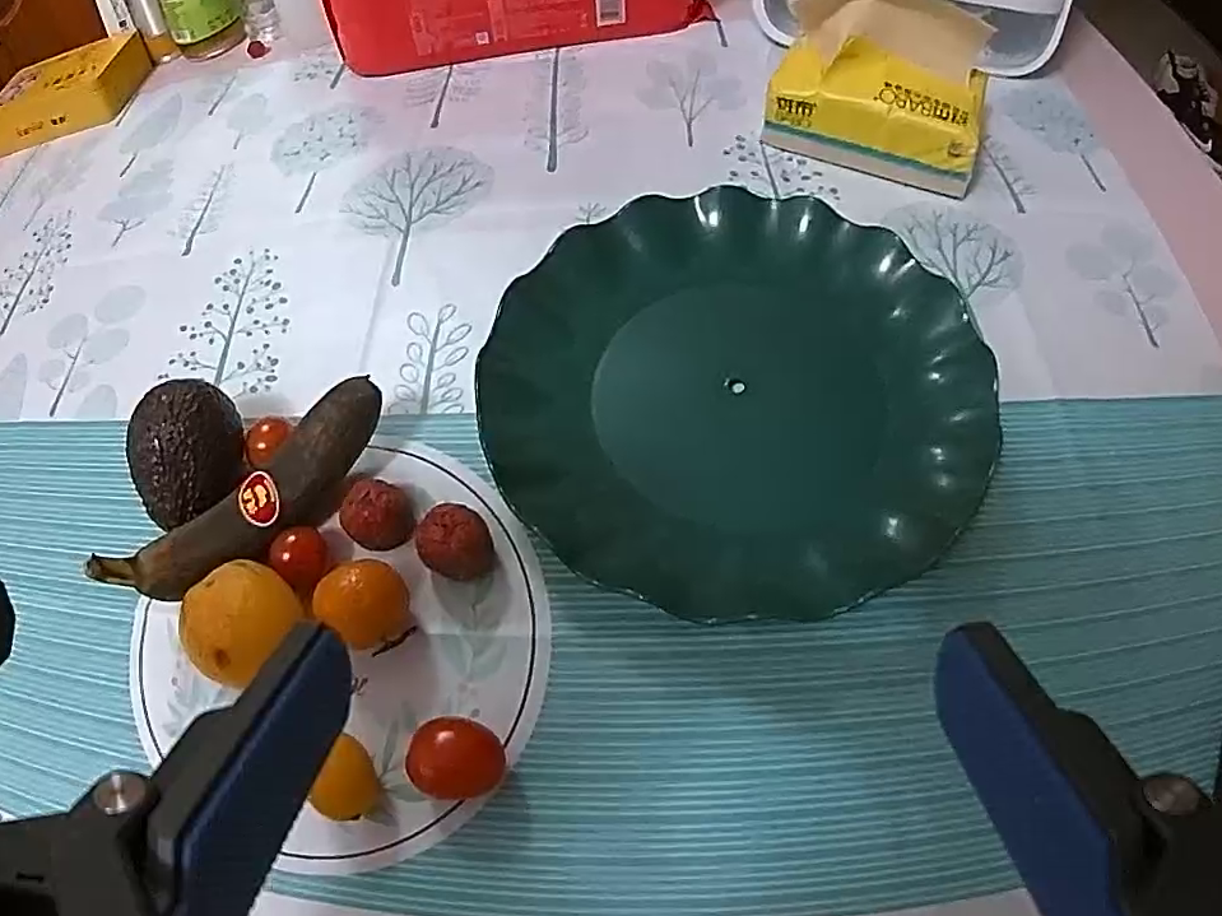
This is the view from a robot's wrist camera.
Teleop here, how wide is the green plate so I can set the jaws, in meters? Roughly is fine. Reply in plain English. Somewhere near 0.24m.
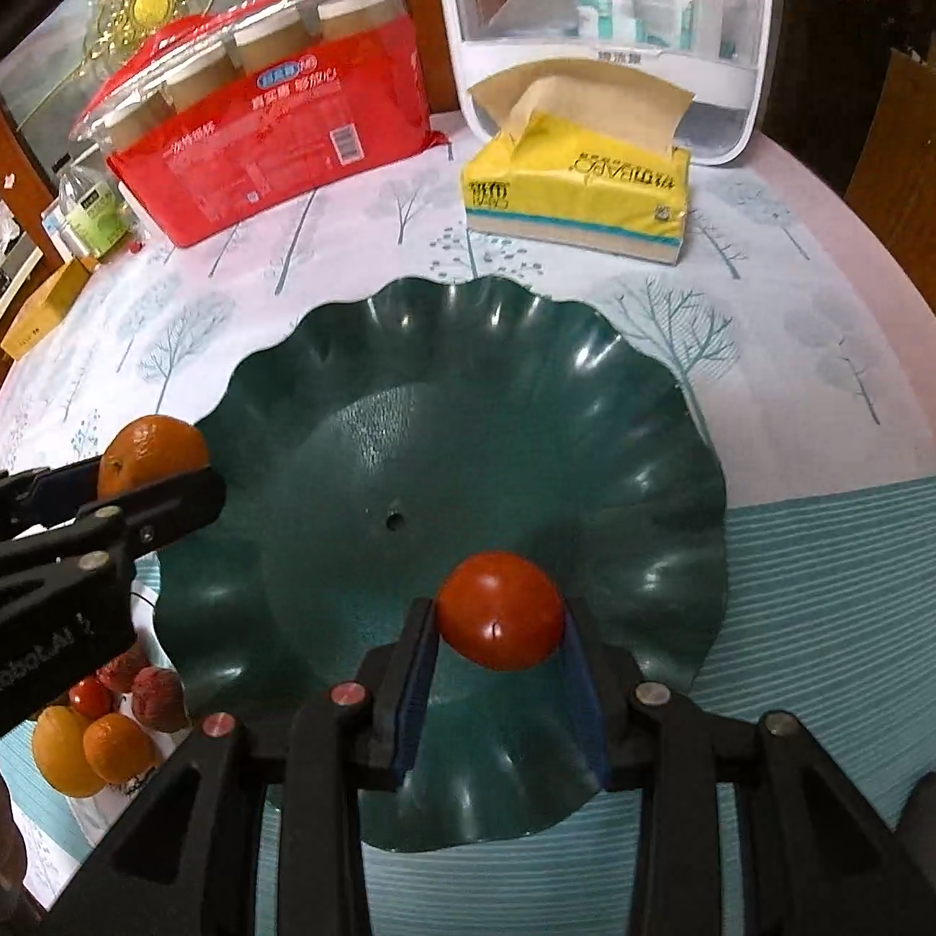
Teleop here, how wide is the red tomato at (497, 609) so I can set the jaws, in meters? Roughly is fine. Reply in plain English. Somewhere near 0.03m.
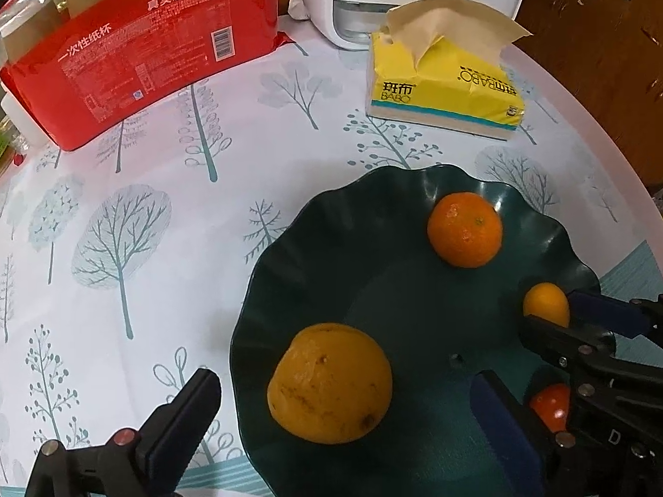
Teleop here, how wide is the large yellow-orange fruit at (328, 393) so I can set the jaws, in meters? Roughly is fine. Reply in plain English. Somewhere near 0.05m.
